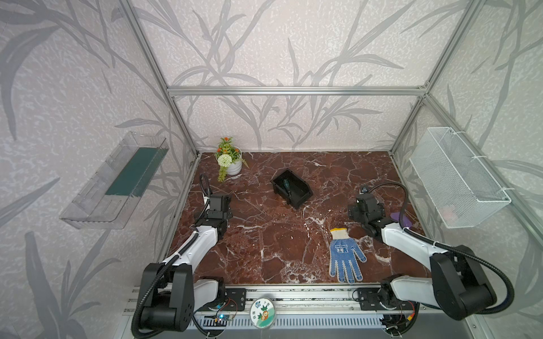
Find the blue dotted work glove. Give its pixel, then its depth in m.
(344, 251), 0.861 m
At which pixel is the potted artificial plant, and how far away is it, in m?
(228, 156), 0.990 m
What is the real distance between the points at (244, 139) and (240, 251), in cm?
62.7
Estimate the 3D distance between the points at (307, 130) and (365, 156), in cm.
37.7
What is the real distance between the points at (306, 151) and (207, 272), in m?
0.796
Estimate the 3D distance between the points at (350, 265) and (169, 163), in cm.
94.8
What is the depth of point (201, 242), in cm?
54.4
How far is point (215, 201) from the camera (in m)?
0.695
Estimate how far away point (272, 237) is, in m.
0.906
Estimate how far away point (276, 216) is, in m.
0.975
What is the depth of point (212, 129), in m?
1.157
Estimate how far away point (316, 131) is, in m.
1.183
